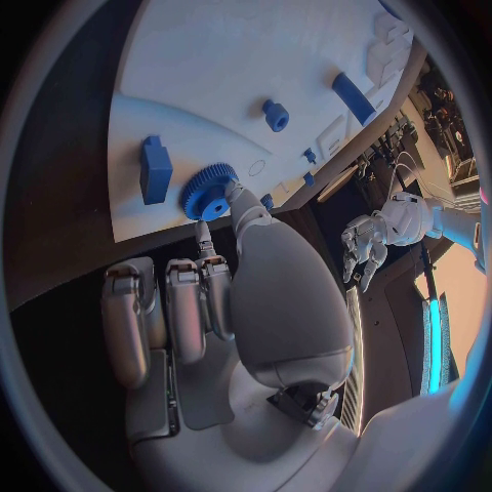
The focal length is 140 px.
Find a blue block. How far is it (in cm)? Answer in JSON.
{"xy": [156, 169], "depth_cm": 5.3}
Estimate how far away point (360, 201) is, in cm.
184.4
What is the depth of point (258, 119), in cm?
8.3
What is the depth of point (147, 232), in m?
0.13
